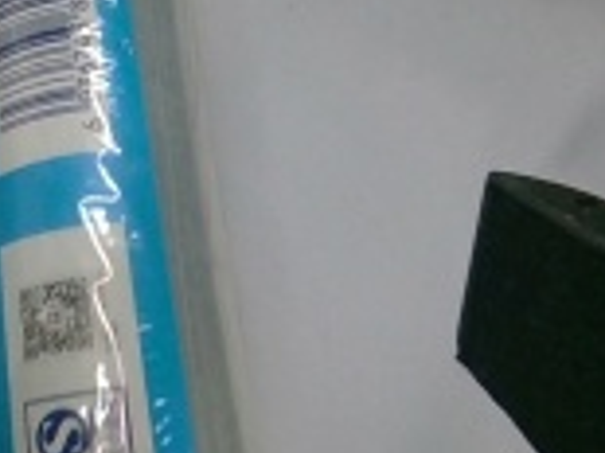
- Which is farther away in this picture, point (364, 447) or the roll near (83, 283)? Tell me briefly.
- Looks like point (364, 447).
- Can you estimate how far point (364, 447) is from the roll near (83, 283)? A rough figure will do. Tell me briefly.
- It comes to 4 inches.
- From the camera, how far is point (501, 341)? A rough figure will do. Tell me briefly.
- Estimated at 4 inches.
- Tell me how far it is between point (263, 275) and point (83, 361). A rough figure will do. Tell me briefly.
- Looks like 3 inches.
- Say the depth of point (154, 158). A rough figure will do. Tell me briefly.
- 7 inches.
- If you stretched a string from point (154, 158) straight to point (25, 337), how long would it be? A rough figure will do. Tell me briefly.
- Close to 2 inches.
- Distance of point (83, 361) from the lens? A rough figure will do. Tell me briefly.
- I'd say 6 inches.
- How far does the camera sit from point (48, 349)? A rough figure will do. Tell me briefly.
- Looks like 6 inches.
